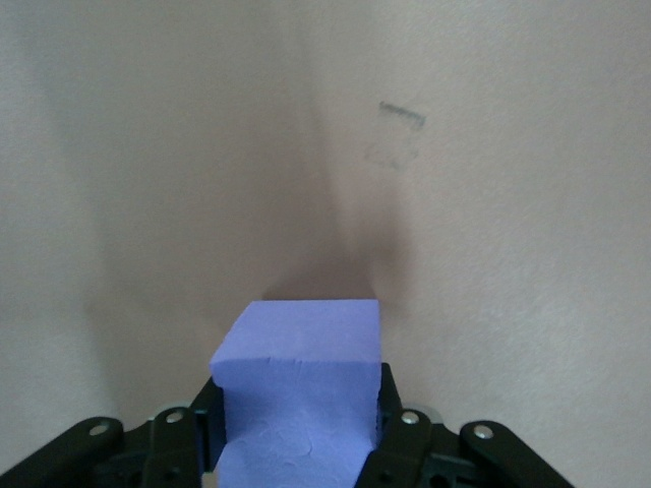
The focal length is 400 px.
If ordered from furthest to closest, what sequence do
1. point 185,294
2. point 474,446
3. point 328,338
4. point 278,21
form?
1. point 185,294
2. point 278,21
3. point 328,338
4. point 474,446

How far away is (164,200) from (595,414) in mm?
222

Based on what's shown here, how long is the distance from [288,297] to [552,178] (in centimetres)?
12.6

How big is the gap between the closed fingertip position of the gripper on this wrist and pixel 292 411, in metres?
0.034

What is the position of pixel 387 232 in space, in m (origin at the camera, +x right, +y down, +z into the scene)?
(0.026, -0.007, 0.175)

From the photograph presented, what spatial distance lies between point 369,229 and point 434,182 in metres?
0.034

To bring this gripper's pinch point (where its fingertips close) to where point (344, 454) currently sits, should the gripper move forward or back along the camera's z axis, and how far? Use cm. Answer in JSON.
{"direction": "back", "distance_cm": 3.2}

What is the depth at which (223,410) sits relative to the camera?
13.7 cm

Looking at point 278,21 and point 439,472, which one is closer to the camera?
point 439,472

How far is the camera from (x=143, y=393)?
0.690 ft

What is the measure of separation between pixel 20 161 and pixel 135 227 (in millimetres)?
67

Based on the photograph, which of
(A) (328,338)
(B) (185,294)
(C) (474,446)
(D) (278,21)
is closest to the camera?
(C) (474,446)

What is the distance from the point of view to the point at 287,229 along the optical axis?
0.181 m

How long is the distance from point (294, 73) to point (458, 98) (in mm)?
69

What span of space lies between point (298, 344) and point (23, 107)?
0.575 ft

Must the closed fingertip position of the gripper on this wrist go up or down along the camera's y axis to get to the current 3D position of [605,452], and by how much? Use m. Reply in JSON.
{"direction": "down", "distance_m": 0.032}

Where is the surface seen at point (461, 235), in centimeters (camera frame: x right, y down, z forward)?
(5.7, -0.6, 17.1)

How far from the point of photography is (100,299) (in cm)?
20.3

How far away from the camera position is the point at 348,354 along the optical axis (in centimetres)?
13.2

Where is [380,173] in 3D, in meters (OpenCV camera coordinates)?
(0.023, -0.032, 0.170)

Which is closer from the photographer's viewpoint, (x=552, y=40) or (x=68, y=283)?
(x=552, y=40)

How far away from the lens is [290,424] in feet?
0.435

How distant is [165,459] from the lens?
0.294ft

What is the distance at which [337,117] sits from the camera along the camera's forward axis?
168 mm

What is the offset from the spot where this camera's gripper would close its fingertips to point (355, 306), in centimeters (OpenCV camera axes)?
(2.2, -3.7, 0.7)

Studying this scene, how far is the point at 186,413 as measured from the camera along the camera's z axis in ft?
0.385

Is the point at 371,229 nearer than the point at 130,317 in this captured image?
Yes
